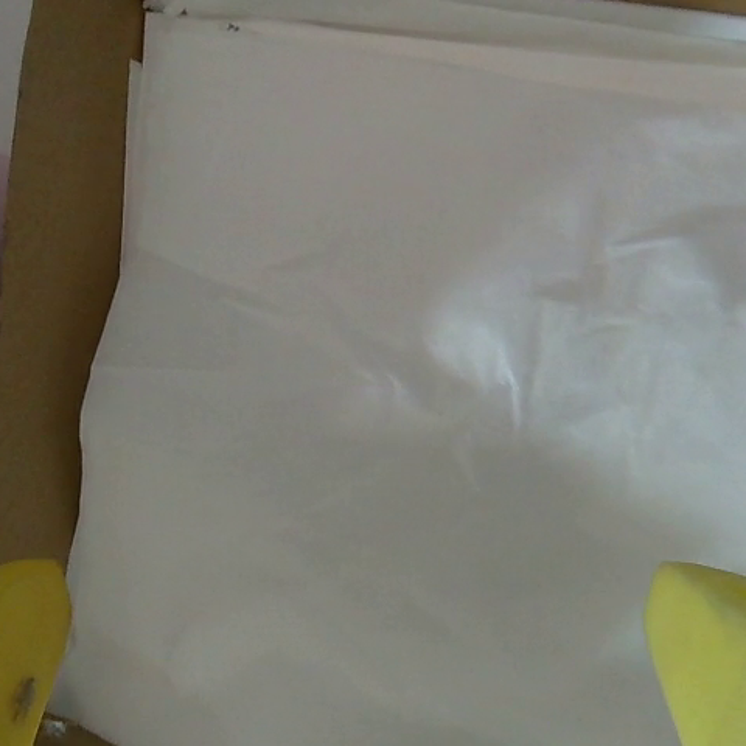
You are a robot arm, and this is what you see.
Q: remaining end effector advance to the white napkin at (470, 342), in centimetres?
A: About 6.4 cm along the axis.
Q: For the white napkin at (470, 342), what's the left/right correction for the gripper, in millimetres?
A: 27 mm right or so.
